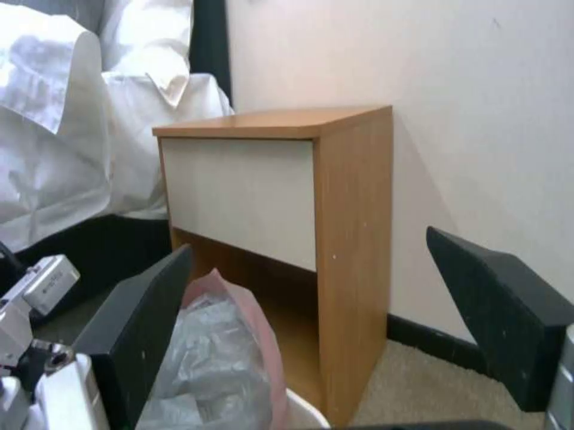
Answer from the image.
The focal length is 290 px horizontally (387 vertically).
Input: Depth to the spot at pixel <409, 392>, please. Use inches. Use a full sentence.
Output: The spot at pixel <409, 392> is at a depth of 24.7 inches.
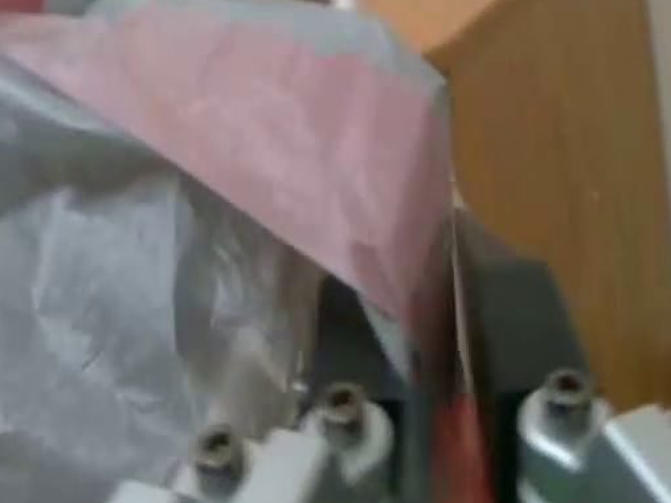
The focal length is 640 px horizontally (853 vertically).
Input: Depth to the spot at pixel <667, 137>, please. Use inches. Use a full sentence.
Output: The spot at pixel <667, 137> is at a depth of 24.1 inches.
